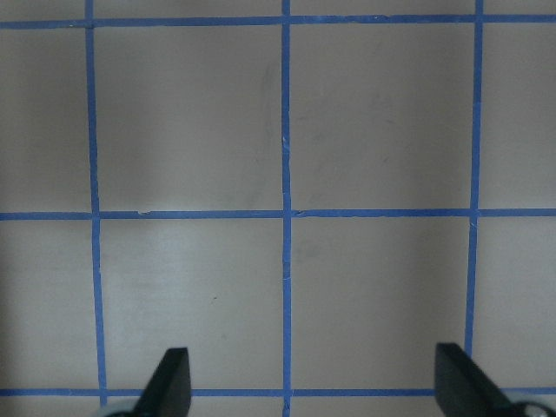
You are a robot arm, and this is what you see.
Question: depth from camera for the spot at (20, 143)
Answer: 51.3 centimetres from the camera.

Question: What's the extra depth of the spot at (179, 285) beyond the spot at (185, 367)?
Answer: Approximately 38.8 centimetres.

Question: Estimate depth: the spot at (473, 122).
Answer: 50.7 centimetres, roughly.

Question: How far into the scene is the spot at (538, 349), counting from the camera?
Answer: Approximately 53.0 centimetres.

